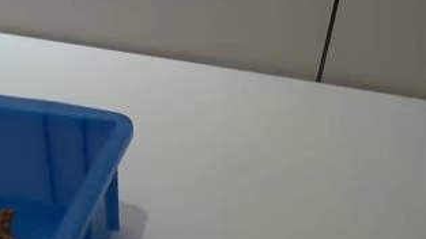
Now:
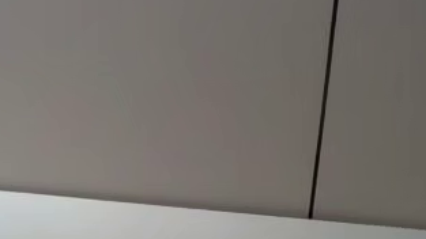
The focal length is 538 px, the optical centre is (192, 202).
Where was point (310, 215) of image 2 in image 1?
[319, 77]
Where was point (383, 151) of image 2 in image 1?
[405, 10]
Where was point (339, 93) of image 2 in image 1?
out of view
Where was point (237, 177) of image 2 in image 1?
[244, 30]
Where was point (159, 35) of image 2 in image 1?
out of view
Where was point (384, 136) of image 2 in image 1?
out of view
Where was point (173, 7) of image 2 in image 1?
out of view
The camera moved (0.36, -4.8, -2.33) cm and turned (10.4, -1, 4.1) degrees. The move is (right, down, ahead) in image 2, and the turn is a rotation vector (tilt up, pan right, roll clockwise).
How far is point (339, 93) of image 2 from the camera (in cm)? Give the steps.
Match in image 1: out of view, so can't triangulate
Depth by eye: about 51.0 cm
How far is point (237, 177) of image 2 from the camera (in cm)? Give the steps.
Match in image 1: (244, 30)
Lens distortion: small
Corrected for the turn = (244, 30) rotated by (-10.4, 1, -4.1) degrees = (243, 129)
Shift in y = 129 - 177 = -48 px
Pixels from centre = 129 - 202 = -73 px
Depth = (focal length * move down - pixels from centre * move ahead) / shift = (538 * (-4.8) - (-73) * (-2.33)) / (-48) = (-2582.4 - 170.09) / (-48) = -2752.49 / (-48) = 57.3 cm
